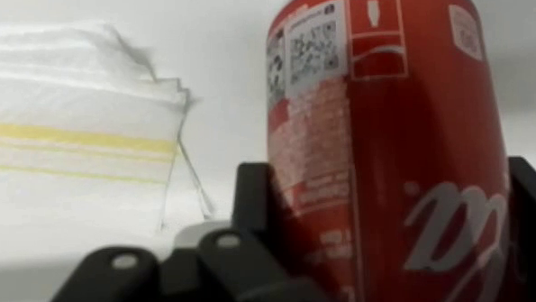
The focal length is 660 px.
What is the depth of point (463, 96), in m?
0.14
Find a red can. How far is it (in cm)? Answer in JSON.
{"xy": [387, 153], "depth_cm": 13.3}
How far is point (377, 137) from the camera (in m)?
0.13
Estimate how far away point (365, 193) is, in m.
0.13
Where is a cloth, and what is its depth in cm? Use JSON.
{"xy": [4, 124], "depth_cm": 22.4}
